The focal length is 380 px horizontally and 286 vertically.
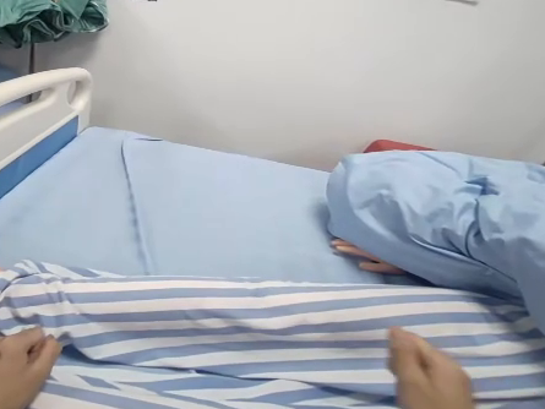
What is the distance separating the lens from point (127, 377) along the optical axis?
1.638ft

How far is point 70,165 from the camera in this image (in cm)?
79.9

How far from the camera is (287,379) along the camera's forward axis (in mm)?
587

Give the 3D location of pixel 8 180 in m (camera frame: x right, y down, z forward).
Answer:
(-0.500, -0.046, 0.649)

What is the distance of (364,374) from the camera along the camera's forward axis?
62.3 centimetres

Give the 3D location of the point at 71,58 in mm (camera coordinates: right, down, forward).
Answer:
(-769, -726, 1229)

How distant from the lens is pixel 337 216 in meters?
0.886

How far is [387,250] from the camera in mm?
811

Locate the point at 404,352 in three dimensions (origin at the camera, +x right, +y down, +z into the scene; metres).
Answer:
(0.106, 0.161, 0.439)

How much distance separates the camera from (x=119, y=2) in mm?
1158

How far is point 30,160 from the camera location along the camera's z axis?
708mm

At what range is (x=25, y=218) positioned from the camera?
24.91 inches
